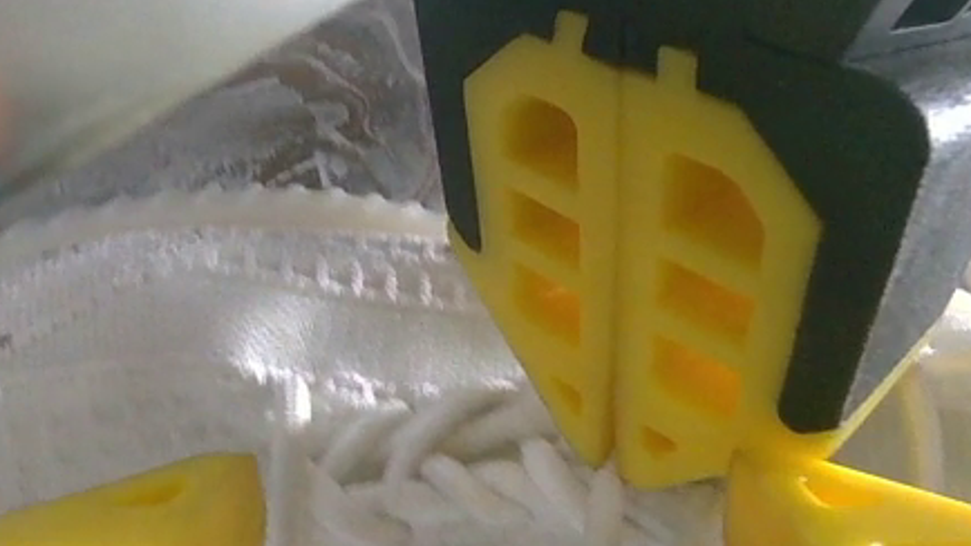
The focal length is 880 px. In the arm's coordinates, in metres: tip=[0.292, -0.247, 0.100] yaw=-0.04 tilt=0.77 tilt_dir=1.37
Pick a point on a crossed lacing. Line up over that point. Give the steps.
Crossed lacing: at (428, 473)
Where the gripper would land: (461, 488)
Offset right in the picture ~ -0.004 m
Offset up in the picture ~ 0.003 m
Picture right, in the arm's axes = (cos(yaw), sin(yaw)) = (cos(-0.04), sin(-0.04)) = (0.999, -0.040)
Picture up, in the arm's axes = (-sin(yaw), cos(yaw)) = (0.040, 0.999)
Move = offset right * picture right + offset up * picture up = -0.004 * (0.999, -0.040) + 0.003 * (0.040, 0.999) = (-0.004, 0.003) m
Target = tip + move = (0.292, -0.247) + (-0.004, 0.003) = (0.288, -0.244) m
Distance to move = sqrt((-0.004)**2 + 0.003**2) = 0.005 m
Lined up already (within 0.02 m)? 0.005 < 0.02, so yes
